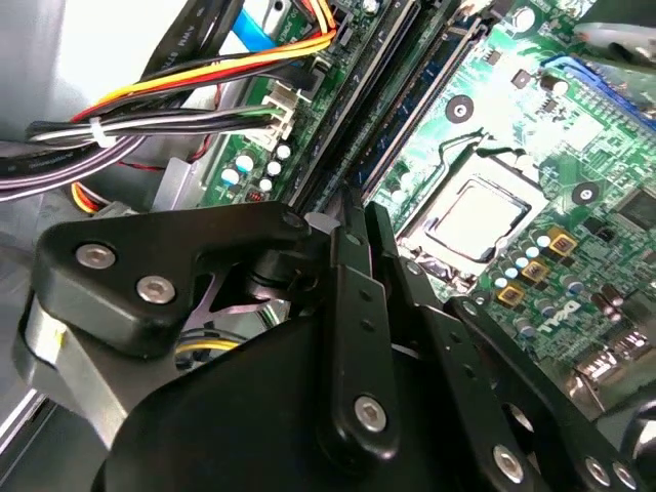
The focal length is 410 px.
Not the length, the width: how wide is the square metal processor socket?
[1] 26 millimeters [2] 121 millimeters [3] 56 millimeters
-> 3
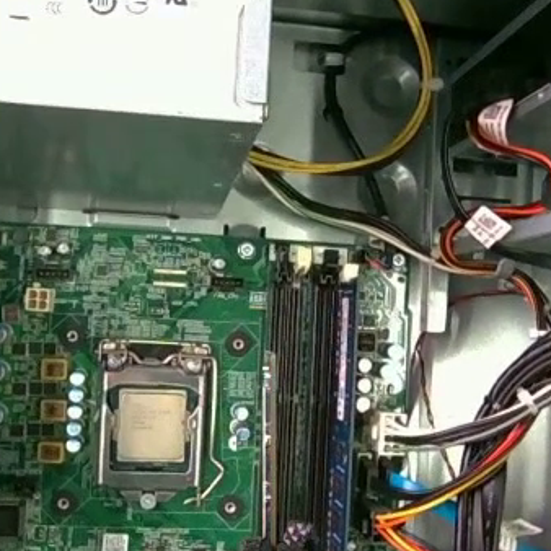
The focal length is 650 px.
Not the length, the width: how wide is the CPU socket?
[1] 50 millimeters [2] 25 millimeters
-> 1
